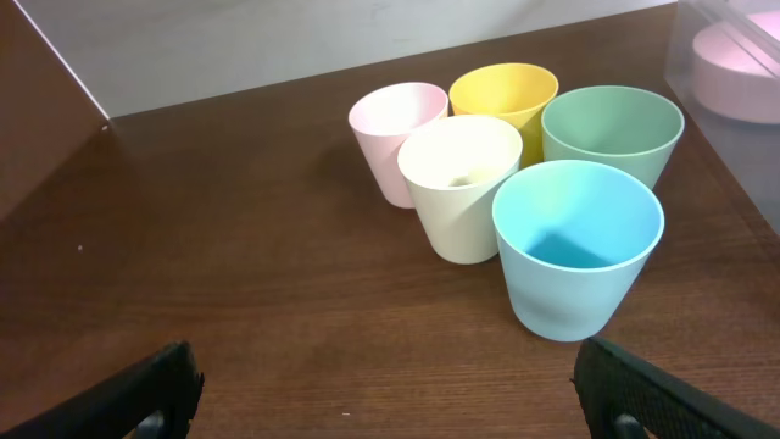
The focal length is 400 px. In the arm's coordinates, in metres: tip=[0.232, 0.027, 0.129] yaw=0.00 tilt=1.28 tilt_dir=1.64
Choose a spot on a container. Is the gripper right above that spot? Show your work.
Container: pixel (724, 46)
Spot straight below the gripper: below the image
Gap right in the image ≈ 0.236 m
Gap up in the image ≈ 0.255 m
Image right, in the arm's axes = (cos(yaw), sin(yaw)) = (cos(0.00), sin(0.00)) = (1.000, 0.000)
Image up, in the arm's axes = (-sin(yaw), cos(yaw)) = (0.000, 1.000)
Move = gap right × image right + gap up × image up = 0.236 × (1.000, 0.000) + 0.255 × (0.000, 1.000) = (0.236, 0.255) m
New position = tip + move = (0.232, 0.027) + (0.236, 0.255) = (0.468, 0.282) m
Distance to move = √(0.236² + 0.255²) = 0.347 m
Lined up (within 0.02 m)? 0.347 ≥ 0.02, so no
